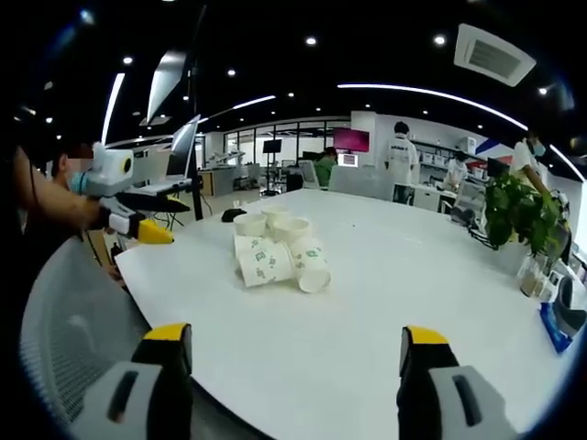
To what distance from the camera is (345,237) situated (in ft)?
1.774

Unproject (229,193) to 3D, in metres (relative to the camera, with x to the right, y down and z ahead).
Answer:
(-1.738, -1.064, 4.850)

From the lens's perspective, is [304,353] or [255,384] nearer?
[255,384]

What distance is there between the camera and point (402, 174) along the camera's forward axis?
79.61 inches

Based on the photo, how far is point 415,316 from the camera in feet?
0.809

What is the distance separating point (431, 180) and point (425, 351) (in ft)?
16.896

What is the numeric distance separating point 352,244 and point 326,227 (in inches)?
5.32

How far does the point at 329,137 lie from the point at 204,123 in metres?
3.705

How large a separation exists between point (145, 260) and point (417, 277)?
64.7cm

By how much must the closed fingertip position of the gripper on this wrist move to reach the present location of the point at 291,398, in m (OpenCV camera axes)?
(-0.015, 0.116, 0.018)

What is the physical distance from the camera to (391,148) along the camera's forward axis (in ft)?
6.620

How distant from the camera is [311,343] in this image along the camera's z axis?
0.722ft

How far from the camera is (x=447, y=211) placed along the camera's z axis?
183.6cm

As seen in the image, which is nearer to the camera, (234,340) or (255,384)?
(255,384)

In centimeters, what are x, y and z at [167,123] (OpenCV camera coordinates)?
(-363.2, -315.1, 391.1)

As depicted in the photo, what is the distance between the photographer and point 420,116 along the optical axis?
3.366m

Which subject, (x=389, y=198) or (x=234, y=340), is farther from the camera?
(x=389, y=198)

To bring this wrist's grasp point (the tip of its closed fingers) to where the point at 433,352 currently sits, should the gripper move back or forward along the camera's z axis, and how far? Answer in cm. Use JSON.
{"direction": "back", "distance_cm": 6.8}

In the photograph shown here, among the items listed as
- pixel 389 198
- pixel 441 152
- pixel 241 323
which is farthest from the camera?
pixel 441 152

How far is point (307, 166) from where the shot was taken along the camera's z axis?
6.989ft

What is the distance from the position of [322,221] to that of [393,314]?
0.458 metres

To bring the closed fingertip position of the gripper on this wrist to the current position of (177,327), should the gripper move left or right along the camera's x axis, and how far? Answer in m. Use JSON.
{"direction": "left", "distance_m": 0.076}

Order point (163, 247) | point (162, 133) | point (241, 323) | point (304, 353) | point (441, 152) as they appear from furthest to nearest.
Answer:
point (162, 133)
point (441, 152)
point (163, 247)
point (241, 323)
point (304, 353)

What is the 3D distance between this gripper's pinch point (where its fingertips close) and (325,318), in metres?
0.155

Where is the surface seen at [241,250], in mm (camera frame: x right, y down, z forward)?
(-96, 30, 337)

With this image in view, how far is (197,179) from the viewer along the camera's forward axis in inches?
28.68

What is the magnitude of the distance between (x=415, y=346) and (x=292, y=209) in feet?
2.509
